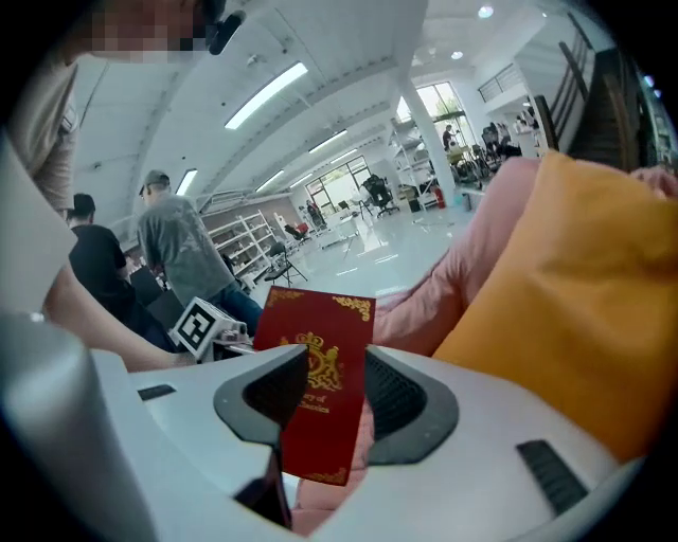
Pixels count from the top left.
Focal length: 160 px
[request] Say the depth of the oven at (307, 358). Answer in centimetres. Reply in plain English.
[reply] I'd need a view that shows the oven, and this one doesn't.
[request] Point to a book.
[reply] (318, 369)
